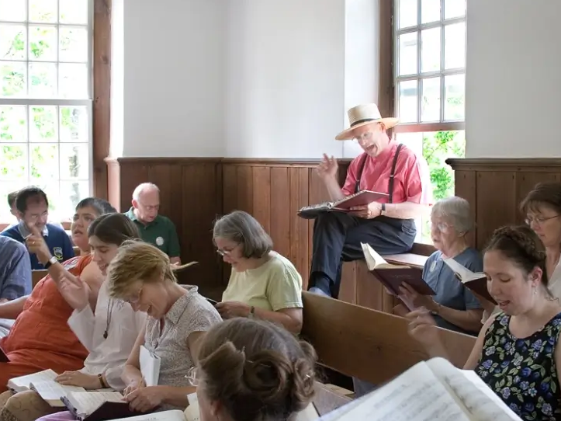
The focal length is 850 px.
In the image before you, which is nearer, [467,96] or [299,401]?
[299,401]

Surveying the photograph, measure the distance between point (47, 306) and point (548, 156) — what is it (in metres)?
2.52

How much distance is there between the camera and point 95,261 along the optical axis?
3.89 m

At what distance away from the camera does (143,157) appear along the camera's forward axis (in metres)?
7.49

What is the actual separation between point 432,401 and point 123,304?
2167 millimetres

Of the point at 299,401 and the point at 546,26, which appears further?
the point at 546,26

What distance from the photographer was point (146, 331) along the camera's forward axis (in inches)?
127

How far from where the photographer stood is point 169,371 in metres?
3.01

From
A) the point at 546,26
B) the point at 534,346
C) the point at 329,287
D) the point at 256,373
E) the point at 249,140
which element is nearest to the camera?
the point at 256,373

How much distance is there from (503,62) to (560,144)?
2.02 feet

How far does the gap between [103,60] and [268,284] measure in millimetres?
4554

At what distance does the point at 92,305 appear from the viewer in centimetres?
381

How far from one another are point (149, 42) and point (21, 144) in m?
1.47

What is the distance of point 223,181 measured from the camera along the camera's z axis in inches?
304

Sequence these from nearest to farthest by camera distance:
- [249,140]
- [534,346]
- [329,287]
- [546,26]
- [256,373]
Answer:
[256,373] → [534,346] → [546,26] → [329,287] → [249,140]

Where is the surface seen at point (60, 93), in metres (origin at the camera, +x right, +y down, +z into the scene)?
(-1.99, -1.06, 7.64)

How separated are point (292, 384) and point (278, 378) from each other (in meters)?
0.04

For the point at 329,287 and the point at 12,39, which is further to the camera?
the point at 12,39

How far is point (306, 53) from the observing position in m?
6.32

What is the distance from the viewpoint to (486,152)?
4.62m

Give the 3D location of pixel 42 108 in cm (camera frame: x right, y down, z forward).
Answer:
(-214, -92, 758)

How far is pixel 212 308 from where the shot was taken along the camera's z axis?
3022 millimetres

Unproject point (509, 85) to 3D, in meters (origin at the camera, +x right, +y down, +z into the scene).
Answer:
(1.20, -0.65, 4.46)
